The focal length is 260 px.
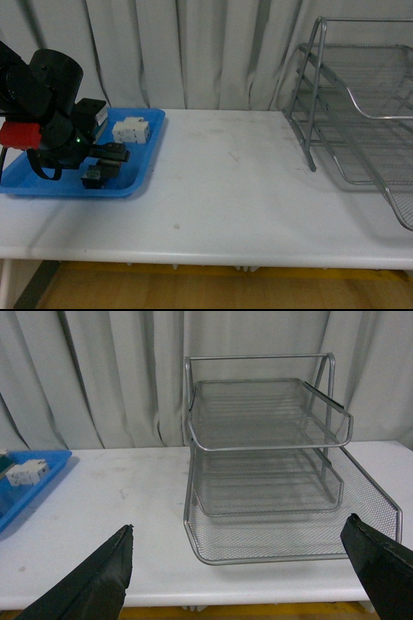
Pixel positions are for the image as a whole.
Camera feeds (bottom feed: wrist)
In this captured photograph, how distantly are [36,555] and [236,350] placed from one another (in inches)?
23.52

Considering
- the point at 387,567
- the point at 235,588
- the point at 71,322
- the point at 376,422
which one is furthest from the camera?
the point at 376,422

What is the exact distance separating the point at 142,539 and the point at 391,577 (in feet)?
1.393

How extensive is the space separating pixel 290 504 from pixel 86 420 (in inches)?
22.54

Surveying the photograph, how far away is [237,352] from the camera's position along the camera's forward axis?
62.5cm

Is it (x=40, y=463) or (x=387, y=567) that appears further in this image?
(x=40, y=463)

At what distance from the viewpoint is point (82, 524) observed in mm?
493

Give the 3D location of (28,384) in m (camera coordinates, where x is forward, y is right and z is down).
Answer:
(0.643, -0.452, -0.213)

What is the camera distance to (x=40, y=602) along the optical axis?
0.064 metres

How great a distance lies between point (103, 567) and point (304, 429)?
0.592 meters

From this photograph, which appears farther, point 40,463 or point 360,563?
point 40,463

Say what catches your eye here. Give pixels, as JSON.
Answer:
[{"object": "rack", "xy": [271, 446]}]

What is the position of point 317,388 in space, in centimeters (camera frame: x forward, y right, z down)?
(63.6, 27.6, -20.1)

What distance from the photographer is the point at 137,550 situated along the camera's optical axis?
0.433 m

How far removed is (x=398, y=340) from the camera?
598 mm

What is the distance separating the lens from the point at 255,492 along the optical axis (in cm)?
55.9

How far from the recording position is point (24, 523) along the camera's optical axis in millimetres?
499

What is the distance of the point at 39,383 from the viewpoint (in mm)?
648
